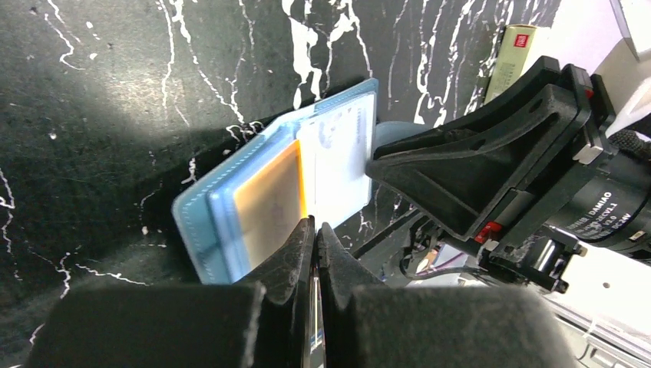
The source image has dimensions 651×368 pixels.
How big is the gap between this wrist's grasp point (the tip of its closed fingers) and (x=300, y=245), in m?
0.038

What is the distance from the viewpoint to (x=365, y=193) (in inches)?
10.11

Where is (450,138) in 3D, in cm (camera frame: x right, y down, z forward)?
(8.4, -3.2, 21.3)

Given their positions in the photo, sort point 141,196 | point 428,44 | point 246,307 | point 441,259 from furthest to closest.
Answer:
point 441,259 > point 428,44 > point 141,196 > point 246,307

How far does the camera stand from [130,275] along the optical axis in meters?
0.148

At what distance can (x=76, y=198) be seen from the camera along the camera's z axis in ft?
0.393

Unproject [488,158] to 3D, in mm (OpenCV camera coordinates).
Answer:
(93, -16, 182)

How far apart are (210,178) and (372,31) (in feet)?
0.458

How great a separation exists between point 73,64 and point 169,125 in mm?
37

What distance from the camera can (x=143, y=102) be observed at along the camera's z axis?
0.124 m

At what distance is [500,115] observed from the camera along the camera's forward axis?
0.642 feet

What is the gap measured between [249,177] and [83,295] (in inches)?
4.34

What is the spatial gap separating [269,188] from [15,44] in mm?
99

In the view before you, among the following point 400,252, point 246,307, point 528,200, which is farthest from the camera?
point 400,252

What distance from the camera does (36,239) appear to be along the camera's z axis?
0.380 feet

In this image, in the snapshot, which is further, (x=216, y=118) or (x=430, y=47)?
(x=430, y=47)

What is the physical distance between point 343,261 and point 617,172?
0.527 ft

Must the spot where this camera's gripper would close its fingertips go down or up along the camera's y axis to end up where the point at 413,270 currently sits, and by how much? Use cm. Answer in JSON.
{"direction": "down", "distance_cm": 9.5}

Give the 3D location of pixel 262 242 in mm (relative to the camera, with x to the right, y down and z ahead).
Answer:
(-28, 27, 163)

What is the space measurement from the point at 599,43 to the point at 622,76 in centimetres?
47.0

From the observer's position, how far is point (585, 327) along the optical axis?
0.646 metres

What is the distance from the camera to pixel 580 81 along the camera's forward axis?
0.166 meters

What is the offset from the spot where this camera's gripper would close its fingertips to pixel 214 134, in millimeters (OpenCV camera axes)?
(-46, -42, 2)

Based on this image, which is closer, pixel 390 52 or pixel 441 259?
pixel 390 52

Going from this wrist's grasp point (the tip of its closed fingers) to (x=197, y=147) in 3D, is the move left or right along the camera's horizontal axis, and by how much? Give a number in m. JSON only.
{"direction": "left", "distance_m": 0.052}

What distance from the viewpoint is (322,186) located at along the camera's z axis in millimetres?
210

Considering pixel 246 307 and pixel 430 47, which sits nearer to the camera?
pixel 246 307
